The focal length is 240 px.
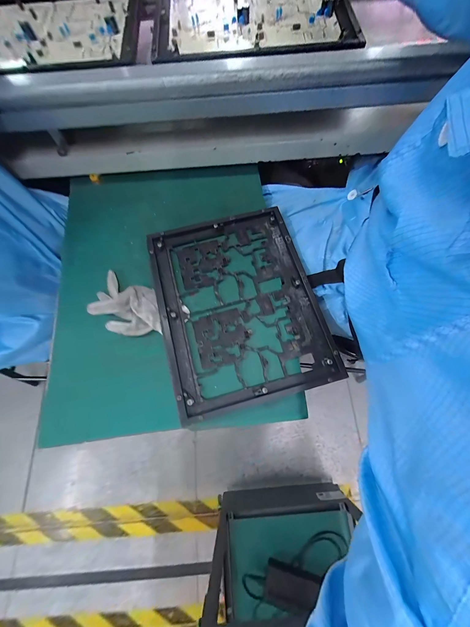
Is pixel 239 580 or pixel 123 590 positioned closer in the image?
pixel 239 580

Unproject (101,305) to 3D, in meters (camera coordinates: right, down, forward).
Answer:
(-0.227, -0.013, 0.402)

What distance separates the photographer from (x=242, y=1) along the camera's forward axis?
45.6 centimetres

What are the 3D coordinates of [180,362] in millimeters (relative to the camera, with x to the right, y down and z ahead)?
(-86, 78, 374)

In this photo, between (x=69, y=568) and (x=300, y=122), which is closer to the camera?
(x=300, y=122)

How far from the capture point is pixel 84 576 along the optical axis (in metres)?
0.790

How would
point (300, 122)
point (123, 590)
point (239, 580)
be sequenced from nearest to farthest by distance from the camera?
point (300, 122), point (239, 580), point (123, 590)

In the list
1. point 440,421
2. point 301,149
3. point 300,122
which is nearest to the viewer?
point 440,421

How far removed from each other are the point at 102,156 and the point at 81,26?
20.6 centimetres

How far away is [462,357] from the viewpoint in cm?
15.0

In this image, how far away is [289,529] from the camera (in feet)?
2.196

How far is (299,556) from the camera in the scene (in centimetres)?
65.0

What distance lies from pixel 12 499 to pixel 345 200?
1.421 meters

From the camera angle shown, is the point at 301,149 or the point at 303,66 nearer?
the point at 303,66

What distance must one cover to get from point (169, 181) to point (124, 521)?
1098 mm

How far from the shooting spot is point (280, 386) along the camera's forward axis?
36.3 centimetres

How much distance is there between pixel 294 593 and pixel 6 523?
991mm

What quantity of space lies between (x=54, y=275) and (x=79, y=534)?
0.925m

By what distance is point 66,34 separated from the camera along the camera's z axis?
16.32 inches

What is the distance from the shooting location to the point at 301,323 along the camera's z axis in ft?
1.311

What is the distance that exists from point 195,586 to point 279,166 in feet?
4.136

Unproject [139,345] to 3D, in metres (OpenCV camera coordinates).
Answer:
(-0.163, 0.054, 0.403)

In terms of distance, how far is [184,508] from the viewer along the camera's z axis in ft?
2.769
